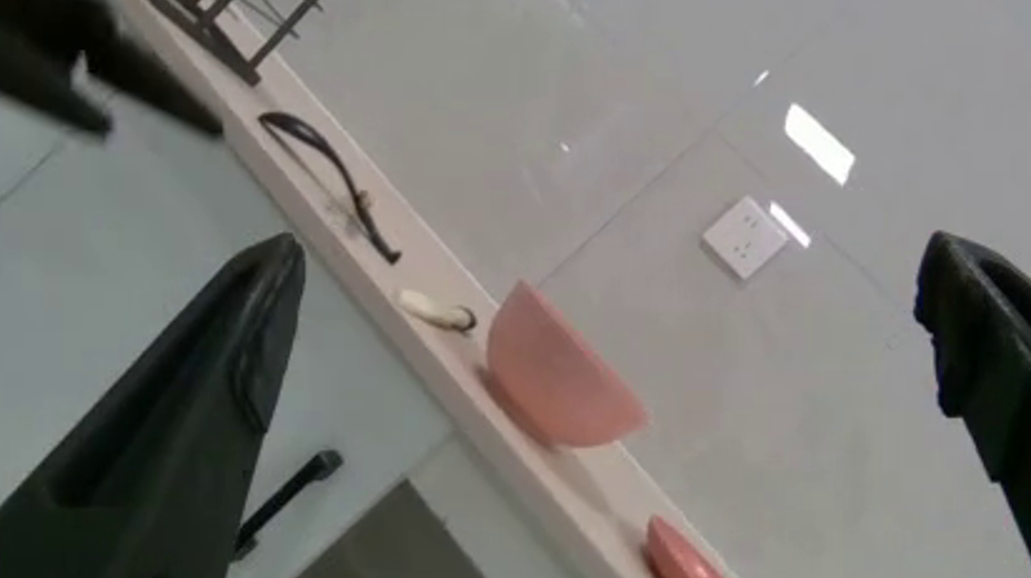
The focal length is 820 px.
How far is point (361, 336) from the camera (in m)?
0.56
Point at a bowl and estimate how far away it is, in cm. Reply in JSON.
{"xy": [559, 391], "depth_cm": 56.5}
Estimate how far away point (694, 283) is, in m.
1.12
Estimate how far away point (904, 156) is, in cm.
109.4
